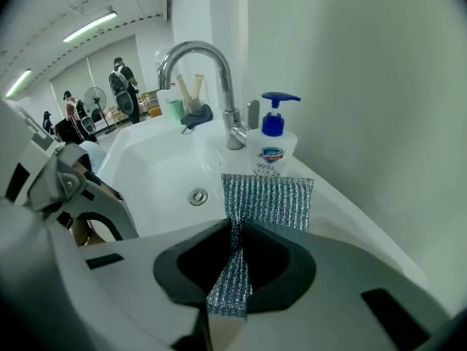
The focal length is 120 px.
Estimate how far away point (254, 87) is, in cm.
46.1
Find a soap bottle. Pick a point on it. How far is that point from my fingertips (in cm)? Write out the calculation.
Where the fingertips would meet: pixel (230, 218), depth ≈ 10.7 cm
Soap bottle: pixel (271, 146), depth ≈ 17.2 cm
Ahead = object depth - fingertip depth = 17.2 - 10.7 = 6.5 cm
Right of the fingertips ≈ 5.3 cm
Down from the fingertips ≈ -7.1 cm
Total distance = √(ahead² + right² + down²) = √(6.5² + 5.3² + (-7.1)²) = 11.0 cm
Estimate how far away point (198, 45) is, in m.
0.166
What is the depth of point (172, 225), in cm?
32.4
